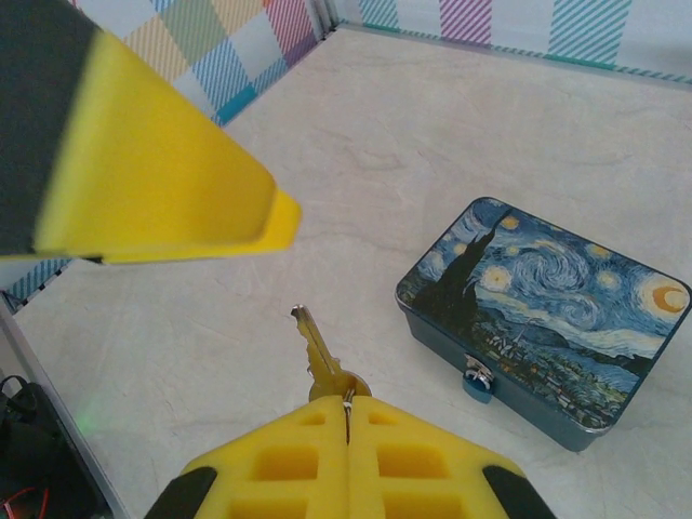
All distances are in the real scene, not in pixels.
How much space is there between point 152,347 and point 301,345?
0.594 feet

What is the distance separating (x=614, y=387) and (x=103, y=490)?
0.443 m

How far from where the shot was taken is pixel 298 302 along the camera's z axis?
461 mm

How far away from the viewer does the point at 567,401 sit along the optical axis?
0.884ft

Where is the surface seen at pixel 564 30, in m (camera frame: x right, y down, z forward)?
(0.296, -0.304, 0.555)

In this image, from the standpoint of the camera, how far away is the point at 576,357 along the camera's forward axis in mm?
283

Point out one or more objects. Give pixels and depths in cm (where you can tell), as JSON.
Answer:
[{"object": "small pale metal key", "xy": [316, 348]}, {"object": "small bluish padlock", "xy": [477, 381], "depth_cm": 33.4}, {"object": "dark blue swirl-printed rectangular tin", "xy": [546, 297], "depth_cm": 31.1}, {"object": "pale marbled tabletop", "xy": [357, 162], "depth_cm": 55.9}]

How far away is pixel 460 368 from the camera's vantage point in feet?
1.184

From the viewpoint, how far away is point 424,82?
615 millimetres

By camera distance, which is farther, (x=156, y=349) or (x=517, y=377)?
(x=156, y=349)

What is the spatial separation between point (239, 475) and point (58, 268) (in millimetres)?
736

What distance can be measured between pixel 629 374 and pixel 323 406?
265mm

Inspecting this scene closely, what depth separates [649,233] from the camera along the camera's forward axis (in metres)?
0.396

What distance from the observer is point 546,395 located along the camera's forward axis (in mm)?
275

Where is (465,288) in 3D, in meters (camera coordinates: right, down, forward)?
(0.098, 0.021, 0.333)

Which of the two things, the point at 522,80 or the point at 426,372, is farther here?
the point at 522,80

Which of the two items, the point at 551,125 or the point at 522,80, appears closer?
the point at 551,125

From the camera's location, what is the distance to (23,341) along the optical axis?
1.768ft
